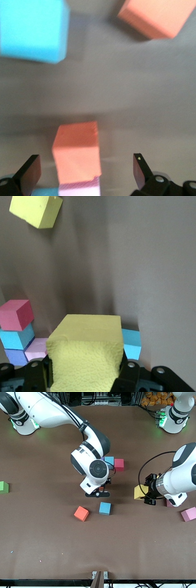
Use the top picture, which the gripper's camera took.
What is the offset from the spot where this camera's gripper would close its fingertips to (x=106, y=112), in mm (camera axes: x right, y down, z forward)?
(24, -38, 87)

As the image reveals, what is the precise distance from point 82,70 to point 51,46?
7.5cm

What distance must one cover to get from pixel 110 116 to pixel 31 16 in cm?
17.1

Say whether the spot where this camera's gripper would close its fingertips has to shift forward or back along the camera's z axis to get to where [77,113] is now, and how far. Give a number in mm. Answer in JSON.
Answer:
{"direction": "forward", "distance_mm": 86}

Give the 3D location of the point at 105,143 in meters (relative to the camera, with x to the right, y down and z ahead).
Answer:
(0.012, 0.078, 0.270)

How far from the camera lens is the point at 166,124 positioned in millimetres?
264

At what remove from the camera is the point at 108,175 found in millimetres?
294

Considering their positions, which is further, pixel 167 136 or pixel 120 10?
pixel 167 136

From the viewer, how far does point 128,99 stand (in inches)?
9.66

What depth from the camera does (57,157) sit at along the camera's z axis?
201 millimetres

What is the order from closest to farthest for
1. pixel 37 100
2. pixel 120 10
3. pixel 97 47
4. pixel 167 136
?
pixel 120 10, pixel 97 47, pixel 37 100, pixel 167 136

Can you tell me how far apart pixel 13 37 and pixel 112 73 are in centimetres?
13.2

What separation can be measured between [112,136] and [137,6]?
0.192 m

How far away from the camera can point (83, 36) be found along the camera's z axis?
21.3 cm

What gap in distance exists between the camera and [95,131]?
9.05 inches

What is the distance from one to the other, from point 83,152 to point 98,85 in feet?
0.318

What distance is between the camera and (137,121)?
259 millimetres

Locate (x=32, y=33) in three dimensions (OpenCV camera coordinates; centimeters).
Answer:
(-6.3, -6.3, 15.3)

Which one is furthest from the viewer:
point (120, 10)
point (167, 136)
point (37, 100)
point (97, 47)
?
point (167, 136)

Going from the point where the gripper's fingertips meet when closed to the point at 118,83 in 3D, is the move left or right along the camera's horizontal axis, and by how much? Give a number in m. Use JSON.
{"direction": "right", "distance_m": 0.041}

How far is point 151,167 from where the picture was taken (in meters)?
0.292

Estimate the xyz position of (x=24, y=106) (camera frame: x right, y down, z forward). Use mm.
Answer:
(-113, 13, 242)

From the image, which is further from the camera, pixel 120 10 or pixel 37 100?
pixel 37 100

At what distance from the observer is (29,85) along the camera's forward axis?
231mm

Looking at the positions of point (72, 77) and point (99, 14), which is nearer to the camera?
point (99, 14)

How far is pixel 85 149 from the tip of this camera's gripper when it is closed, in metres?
0.036

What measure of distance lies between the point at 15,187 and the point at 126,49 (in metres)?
0.198
